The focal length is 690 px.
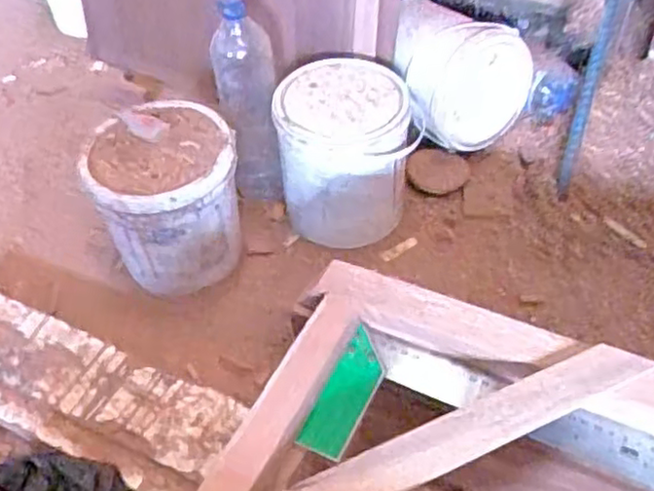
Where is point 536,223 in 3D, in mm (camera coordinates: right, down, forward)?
(307, -32, 1014)

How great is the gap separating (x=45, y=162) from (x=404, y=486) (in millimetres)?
963

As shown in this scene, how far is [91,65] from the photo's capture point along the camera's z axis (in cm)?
139.5

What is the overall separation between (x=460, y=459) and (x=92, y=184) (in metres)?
0.547

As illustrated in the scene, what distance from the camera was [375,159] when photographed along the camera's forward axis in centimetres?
90.6

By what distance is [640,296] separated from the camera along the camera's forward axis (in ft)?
3.069

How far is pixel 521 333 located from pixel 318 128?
1.473 ft

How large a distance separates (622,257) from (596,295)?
0.241ft

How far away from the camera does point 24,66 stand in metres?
1.440

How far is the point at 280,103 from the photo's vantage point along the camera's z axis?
92.5cm

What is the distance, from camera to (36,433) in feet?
2.585

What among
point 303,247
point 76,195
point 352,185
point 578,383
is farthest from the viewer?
point 76,195

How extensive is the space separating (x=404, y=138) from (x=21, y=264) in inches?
23.05

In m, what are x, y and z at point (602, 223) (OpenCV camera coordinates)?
(0.400, -0.032, 1.007)

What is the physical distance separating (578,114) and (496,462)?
667mm

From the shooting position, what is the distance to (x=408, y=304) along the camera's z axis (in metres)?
0.583

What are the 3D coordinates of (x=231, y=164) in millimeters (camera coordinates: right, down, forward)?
(-119, -101, 861)

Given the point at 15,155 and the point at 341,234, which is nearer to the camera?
the point at 341,234

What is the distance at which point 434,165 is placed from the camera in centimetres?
109.0

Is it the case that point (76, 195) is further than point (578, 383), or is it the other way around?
point (76, 195)

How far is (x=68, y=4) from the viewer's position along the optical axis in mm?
1472

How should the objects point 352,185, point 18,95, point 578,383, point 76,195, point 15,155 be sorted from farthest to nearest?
point 18,95
point 15,155
point 76,195
point 352,185
point 578,383

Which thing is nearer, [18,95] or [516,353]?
[516,353]
